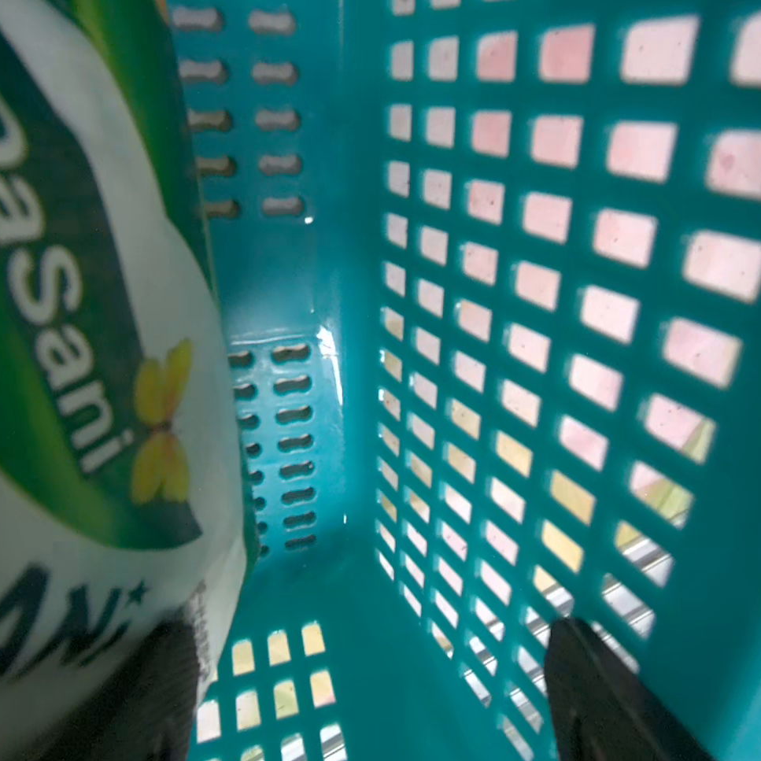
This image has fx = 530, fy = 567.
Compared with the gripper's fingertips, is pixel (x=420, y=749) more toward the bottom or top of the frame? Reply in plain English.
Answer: Pixel (x=420, y=749) is nearer the bottom of the frame than the gripper's fingertips.
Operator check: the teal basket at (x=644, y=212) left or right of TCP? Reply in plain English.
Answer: It's right for the teal basket.
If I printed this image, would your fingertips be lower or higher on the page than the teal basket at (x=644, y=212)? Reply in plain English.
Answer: The fingertips are lower in the image.
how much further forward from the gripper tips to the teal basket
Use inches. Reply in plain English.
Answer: It's 1.2 inches.
